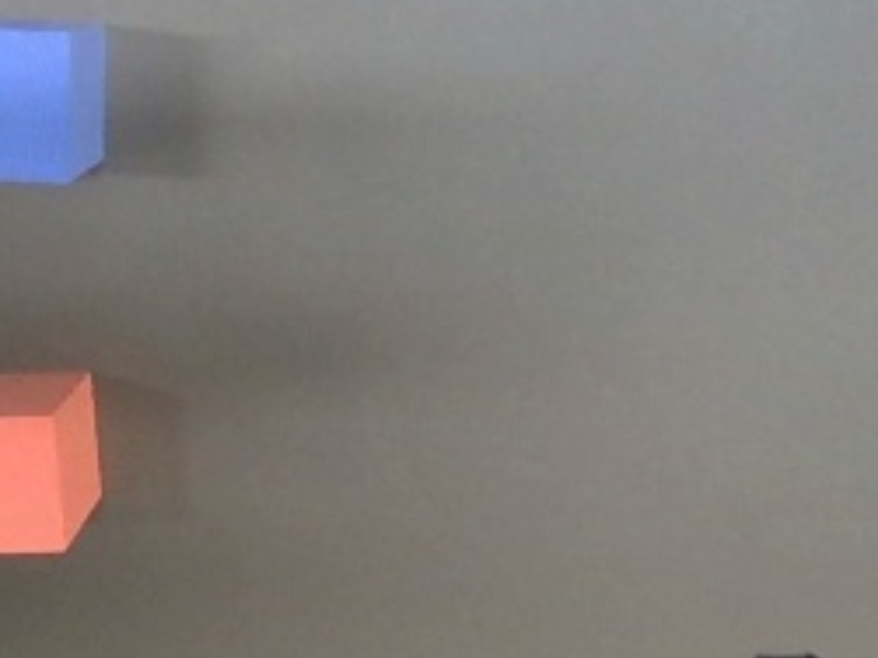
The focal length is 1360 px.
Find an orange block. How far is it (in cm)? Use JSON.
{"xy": [5, 474], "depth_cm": 55.8}
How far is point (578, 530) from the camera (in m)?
0.620
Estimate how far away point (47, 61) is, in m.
0.517
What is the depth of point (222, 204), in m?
0.593
